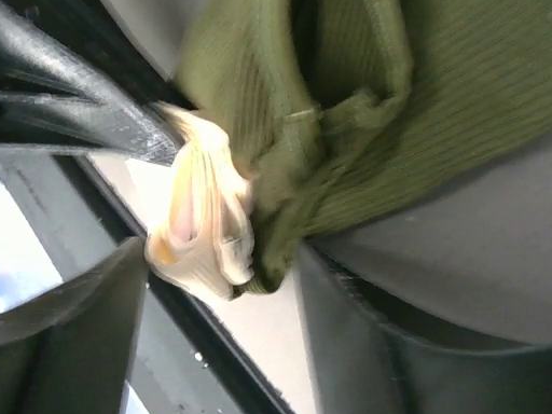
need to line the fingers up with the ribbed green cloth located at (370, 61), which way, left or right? Pretty sure it's right.
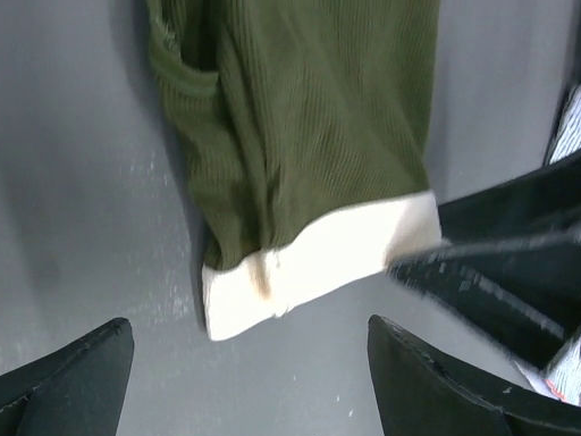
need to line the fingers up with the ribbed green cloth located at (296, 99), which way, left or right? Pretty sure it's right.
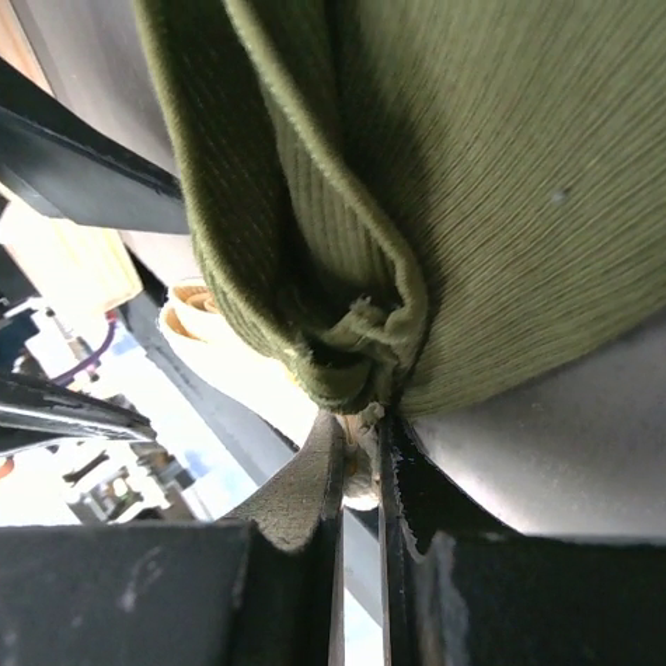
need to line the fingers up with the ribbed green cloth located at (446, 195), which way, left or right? Pretty sure it's right.
